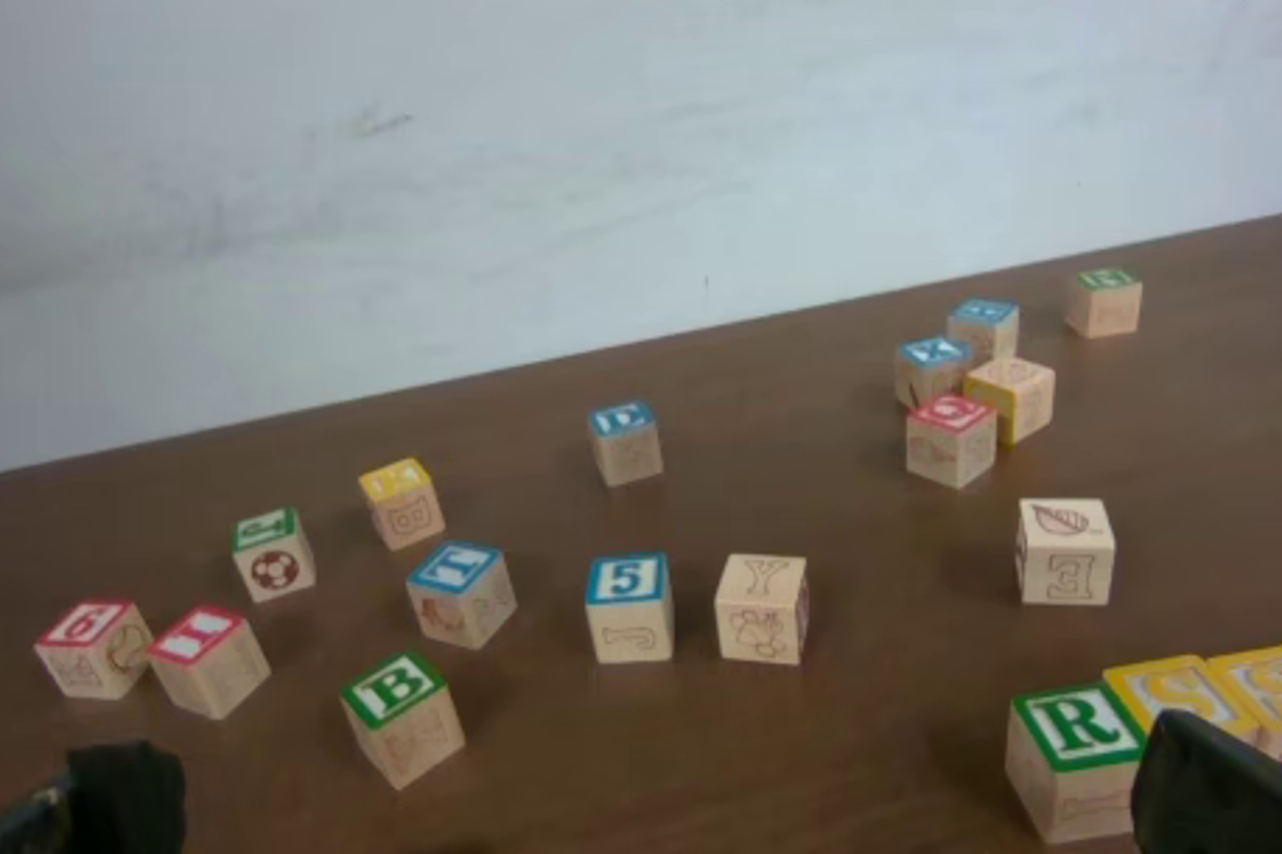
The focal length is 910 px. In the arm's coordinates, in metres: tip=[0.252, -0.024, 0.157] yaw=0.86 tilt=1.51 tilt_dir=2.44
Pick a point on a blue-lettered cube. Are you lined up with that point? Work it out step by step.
Blue-lettered cube: at (457, 586)
Where the gripper would land, going straight down: below the picture
Gap right in the picture ≈ -0.090 m
Gap up in the picture ≈ 0.227 m
Picture right, in the arm's axes = (cos(yaw), sin(yaw)) = (cos(0.86), sin(0.86)) = (0.652, 0.758)
Picture up, in the arm's axes = (-sin(yaw), cos(yaw)) = (-0.758, 0.652)
Move = gap right · picture right + gap up · picture up = -0.090 · (0.652, 0.758) + 0.227 · (-0.758, 0.652) = (-0.231, 0.080) m
New position = tip + move = (0.252, -0.024) + (-0.231, 0.080) = (0.021, 0.056) m
Distance to move = √((-0.231)² + 0.080²) = 0.244 m
Lined up (within 0.02 m)? 0.244 ≥ 0.02, so no
